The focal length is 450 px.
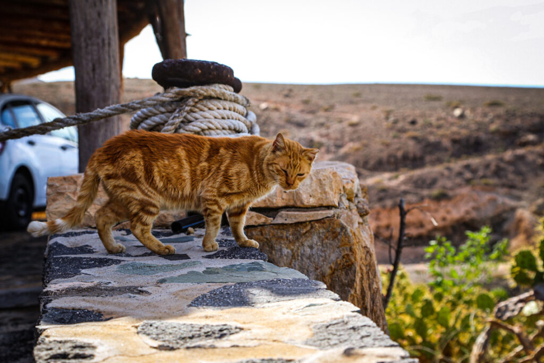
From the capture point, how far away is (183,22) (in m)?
5.58

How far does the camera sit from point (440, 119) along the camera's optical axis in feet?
69.5

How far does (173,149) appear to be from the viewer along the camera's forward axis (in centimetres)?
246

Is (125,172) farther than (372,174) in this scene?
No

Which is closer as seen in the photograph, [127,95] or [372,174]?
[372,174]

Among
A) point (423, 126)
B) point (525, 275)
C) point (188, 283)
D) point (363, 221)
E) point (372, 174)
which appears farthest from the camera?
point (423, 126)

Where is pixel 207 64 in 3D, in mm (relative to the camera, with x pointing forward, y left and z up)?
(3246, 469, 854)

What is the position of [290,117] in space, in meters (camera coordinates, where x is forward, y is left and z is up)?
(21.36, -0.90, 3.05)

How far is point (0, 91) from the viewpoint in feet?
33.0

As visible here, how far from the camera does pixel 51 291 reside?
1.76 metres

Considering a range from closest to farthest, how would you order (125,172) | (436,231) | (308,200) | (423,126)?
(125,172)
(308,200)
(436,231)
(423,126)

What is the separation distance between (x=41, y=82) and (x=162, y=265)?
99.6 feet

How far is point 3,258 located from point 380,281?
4242 mm

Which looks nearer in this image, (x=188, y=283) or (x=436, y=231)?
(x=188, y=283)

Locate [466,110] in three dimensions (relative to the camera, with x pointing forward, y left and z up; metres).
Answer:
(22.19, -9.68, 3.54)

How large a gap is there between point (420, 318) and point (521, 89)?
28.3 meters

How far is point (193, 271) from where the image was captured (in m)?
2.05

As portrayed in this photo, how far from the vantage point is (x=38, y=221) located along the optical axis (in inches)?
96.3

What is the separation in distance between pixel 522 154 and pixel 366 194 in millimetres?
15842

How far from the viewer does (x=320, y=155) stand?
1739 centimetres

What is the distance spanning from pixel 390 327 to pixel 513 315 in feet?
4.37

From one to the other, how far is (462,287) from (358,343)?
551 cm

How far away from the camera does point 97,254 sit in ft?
8.10
